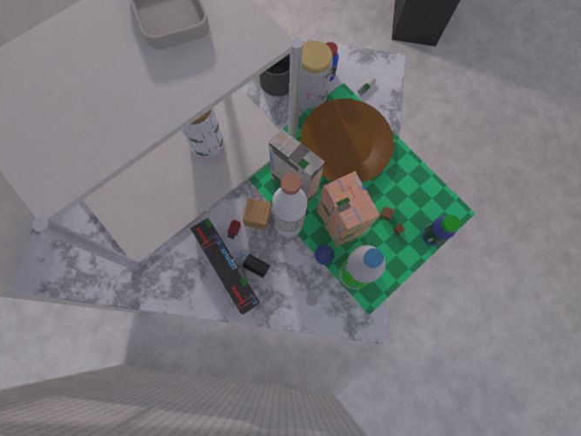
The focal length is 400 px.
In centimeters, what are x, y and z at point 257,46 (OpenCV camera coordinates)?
(-4.5, -23.8, 55.3)

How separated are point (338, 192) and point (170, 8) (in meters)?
0.373

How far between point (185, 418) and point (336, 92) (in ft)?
2.462

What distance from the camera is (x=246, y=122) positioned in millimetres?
865

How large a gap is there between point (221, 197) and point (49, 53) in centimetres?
37.4

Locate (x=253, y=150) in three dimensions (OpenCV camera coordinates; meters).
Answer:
(-0.077, -0.143, 0.847)

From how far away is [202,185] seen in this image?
824 mm

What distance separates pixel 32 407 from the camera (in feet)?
2.316

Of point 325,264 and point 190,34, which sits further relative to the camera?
point 325,264

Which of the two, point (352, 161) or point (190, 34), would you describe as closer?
point (190, 34)

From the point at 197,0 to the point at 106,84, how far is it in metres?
0.174

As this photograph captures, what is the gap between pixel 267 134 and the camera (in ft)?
2.815

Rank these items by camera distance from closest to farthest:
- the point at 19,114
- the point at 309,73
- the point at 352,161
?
the point at 19,114 → the point at 309,73 → the point at 352,161

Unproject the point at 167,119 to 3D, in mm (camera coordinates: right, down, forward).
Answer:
(-158, -127, 519)

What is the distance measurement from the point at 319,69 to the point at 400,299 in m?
0.998

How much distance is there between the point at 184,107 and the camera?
0.524 metres

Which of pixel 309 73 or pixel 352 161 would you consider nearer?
pixel 309 73

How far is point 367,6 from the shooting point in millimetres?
1845

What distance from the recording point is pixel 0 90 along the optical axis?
1.725ft

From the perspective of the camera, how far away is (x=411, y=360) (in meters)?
1.418

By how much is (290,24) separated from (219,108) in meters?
1.144

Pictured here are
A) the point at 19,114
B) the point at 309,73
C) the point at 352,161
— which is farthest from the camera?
the point at 352,161

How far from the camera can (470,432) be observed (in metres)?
1.356
